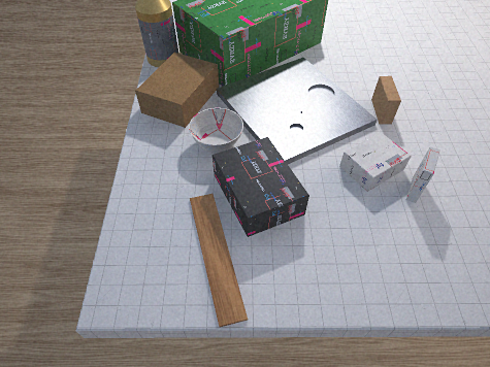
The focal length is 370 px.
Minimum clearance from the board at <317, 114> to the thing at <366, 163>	37 millimeters
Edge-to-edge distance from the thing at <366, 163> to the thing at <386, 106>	52 millimeters
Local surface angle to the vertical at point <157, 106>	0 degrees
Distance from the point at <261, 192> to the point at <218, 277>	118 millimeters
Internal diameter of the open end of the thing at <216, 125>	78 millimeters
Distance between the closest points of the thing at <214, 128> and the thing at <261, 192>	19 millimeters
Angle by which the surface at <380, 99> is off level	90 degrees
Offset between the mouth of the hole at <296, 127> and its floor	5 millimeters
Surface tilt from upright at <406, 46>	90 degrees
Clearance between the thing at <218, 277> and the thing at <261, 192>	15 millimeters
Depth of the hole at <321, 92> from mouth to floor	5 millimeters
